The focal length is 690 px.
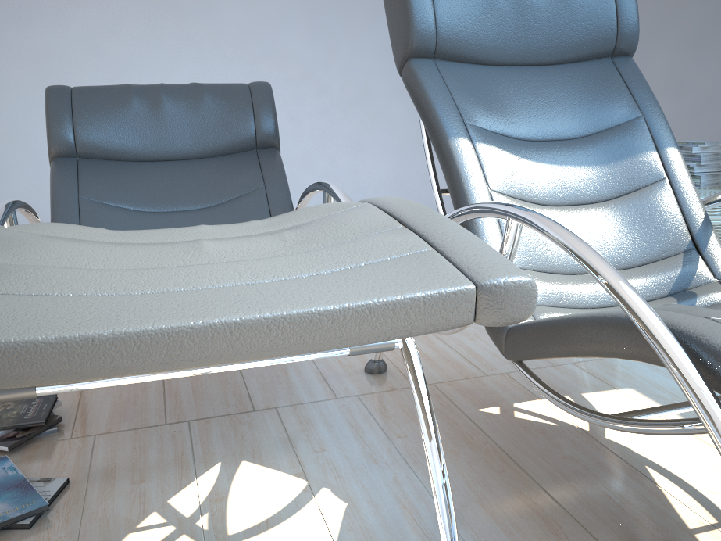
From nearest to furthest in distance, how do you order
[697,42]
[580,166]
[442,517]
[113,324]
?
[113,324], [442,517], [580,166], [697,42]

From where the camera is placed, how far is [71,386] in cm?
116

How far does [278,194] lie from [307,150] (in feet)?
7.22

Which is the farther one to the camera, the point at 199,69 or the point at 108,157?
the point at 199,69

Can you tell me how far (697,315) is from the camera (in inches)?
40.6

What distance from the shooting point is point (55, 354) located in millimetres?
578

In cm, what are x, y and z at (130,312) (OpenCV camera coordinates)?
(-21, 4, 64)

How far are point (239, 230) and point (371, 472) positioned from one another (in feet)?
2.79

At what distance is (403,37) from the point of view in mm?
1830

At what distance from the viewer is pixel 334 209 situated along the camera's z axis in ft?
3.57

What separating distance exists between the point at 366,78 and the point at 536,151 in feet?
8.63

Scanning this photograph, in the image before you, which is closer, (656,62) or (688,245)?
(688,245)

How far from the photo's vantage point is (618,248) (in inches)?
67.7

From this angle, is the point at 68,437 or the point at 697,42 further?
the point at 697,42

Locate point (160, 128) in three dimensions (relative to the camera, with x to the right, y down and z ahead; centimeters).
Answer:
(-65, -46, 224)

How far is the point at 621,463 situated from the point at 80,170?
1.72m

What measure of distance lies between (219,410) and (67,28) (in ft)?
8.75

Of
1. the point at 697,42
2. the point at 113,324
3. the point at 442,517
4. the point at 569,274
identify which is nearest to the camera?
the point at 113,324

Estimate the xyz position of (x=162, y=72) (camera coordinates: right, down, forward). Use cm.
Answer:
(-112, -112, 390)

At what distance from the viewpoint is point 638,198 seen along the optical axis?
1.78 m

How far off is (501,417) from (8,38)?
10.7 ft

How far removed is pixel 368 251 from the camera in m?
0.81

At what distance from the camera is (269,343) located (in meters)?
0.63
